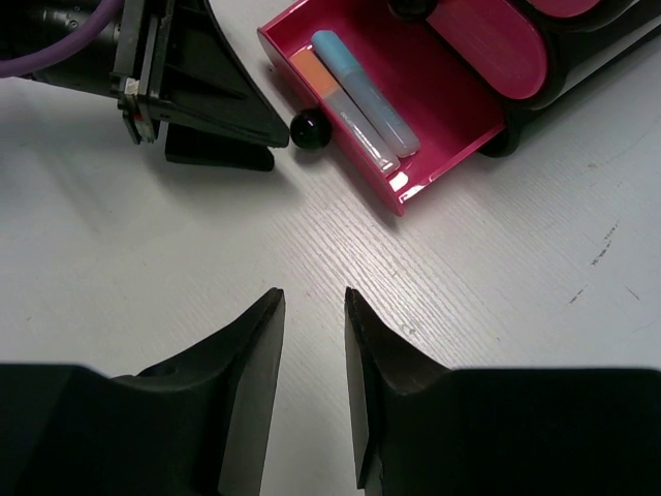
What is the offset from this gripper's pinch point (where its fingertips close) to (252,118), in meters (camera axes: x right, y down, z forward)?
(-0.041, -0.099, 0.094)

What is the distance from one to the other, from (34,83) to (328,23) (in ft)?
0.841

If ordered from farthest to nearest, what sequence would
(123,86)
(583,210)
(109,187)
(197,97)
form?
(109,187) → (583,210) → (197,97) → (123,86)

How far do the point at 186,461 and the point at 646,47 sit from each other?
42.4cm

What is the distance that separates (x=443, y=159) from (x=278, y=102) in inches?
5.45

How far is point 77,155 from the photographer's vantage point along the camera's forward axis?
12.69 inches

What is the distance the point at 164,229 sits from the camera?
0.991 ft

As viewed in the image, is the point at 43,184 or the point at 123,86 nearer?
the point at 123,86

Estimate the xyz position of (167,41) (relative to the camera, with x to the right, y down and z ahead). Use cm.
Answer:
(-8.9, -11.5, 21.7)

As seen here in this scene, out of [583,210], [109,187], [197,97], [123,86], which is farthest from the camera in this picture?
[109,187]

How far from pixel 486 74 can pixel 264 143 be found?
0.138 meters

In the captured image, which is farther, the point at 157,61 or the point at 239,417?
the point at 157,61

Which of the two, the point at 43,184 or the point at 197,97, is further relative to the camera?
the point at 43,184

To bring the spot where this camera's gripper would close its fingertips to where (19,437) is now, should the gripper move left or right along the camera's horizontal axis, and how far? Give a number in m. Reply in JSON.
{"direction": "left", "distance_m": 0.018}

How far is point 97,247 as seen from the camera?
11.85 inches

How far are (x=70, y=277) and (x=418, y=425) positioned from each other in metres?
0.321

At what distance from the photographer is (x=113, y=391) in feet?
0.135

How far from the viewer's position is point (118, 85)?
212mm

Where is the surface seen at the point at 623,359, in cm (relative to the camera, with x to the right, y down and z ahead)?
(19.2, 6.9, 26.2)

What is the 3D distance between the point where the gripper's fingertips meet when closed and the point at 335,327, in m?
0.133

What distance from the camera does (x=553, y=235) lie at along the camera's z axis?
286 millimetres

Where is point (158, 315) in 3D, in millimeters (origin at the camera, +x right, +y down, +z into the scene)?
(-122, 44, 286)

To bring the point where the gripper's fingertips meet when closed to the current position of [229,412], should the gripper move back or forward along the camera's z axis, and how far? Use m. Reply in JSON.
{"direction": "back", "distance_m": 0.074}

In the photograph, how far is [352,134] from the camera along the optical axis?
27.2 centimetres

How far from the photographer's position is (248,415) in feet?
0.301

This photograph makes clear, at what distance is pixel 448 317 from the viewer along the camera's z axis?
27.5 centimetres

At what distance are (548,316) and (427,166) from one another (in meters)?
0.133
